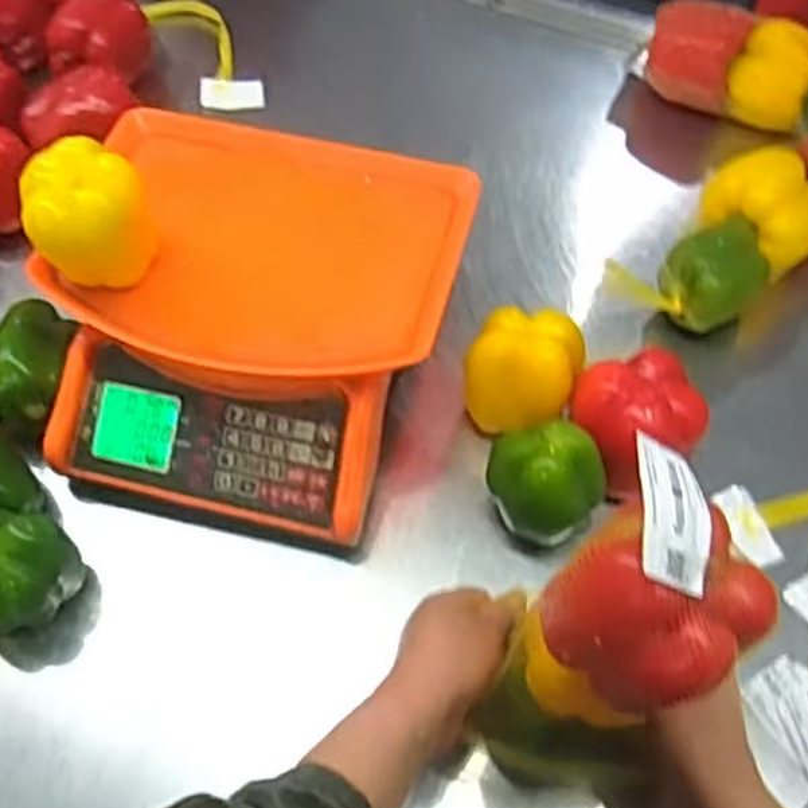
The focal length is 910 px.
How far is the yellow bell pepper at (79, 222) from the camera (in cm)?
60.4
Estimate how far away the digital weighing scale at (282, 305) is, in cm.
67.8
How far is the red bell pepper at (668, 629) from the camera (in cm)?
40.8
